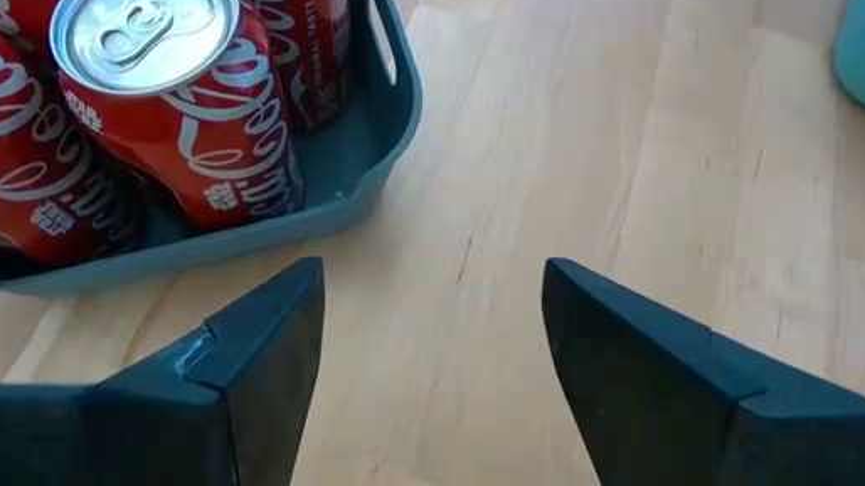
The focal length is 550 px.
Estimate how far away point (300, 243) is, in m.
0.26
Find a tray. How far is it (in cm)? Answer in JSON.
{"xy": [349, 155], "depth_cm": 27.3}
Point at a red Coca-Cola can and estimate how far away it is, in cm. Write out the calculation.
Pixel: (169, 84)
Edge pixels: (78, 116), (271, 67)
Apparent size = sqrt((271 - 78)^2 + (116 - 67)^2) = 199 px
Actual size ≈ 5.8 cm
Depth = focal length * actual size / apparent size = 550 * 5.8 / 199 = 16.0 cm
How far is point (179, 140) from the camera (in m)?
0.16
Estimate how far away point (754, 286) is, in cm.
24.9
